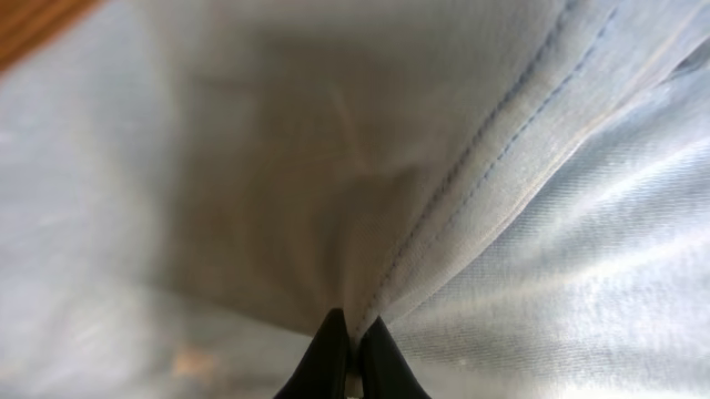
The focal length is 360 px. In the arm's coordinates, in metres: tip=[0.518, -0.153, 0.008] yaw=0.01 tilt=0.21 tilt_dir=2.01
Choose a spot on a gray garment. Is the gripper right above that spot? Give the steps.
Gray garment: pixel (282, 160)
Where the gripper would land: (356, 311)
Gap right in the image ≈ -0.019 m
Gap up in the image ≈ 0.043 m
Image right, in the arm's axes = (cos(yaw), sin(yaw)) = (cos(0.01), sin(0.01)) = (1.000, 0.010)
Image up, in the arm's axes = (-sin(yaw), cos(yaw)) = (-0.010, 1.000)
Move = gap right · image right + gap up · image up = -0.019 · (1.000, 0.010) + 0.043 · (-0.010, 1.000) = (-0.019, 0.043) m
Target = tip + move = (0.518, -0.153) + (-0.019, 0.043) = (0.499, -0.110) m
Length of the move = √((-0.019)² + 0.043²) = 0.047 m
Lined up (within 0.02 m)? 0.047 ≥ 0.02, so no
